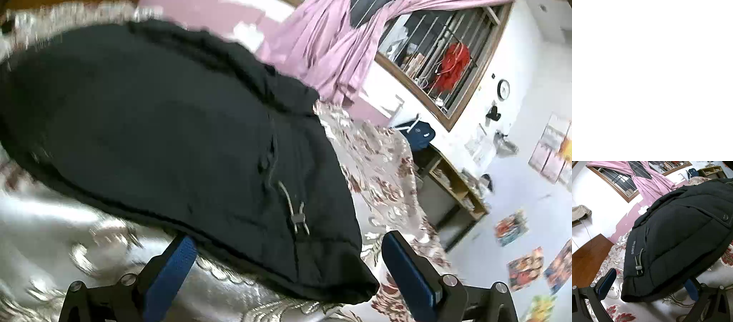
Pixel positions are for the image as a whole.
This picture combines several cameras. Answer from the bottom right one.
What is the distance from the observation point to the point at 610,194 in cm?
111.9

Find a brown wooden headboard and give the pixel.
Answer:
(578, 262)

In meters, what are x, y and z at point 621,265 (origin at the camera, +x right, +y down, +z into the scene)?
(-0.101, 0.079, 0.228)

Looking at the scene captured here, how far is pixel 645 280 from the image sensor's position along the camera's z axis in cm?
9.9

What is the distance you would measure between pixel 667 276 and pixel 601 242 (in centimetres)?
149.3

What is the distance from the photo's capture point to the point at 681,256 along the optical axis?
0.283ft

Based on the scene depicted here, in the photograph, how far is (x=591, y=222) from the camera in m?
1.29

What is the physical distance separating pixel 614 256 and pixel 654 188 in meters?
1.24

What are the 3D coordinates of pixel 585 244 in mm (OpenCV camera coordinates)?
(-1067, 21, 862)

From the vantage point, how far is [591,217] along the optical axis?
1241 millimetres

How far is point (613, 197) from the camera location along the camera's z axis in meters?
1.16

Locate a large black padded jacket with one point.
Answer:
(680,238)

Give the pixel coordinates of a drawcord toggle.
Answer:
[638,267]

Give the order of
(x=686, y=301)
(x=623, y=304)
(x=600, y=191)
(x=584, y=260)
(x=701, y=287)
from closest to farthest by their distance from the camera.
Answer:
(x=701, y=287)
(x=686, y=301)
(x=623, y=304)
(x=584, y=260)
(x=600, y=191)

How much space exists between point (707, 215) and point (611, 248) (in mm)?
1406

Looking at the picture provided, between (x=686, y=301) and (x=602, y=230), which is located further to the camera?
(x=602, y=230)

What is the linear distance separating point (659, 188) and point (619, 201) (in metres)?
0.77

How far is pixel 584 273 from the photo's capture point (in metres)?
0.58

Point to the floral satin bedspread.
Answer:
(729,282)

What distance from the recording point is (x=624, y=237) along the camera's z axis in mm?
1188

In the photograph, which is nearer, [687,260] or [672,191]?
[687,260]
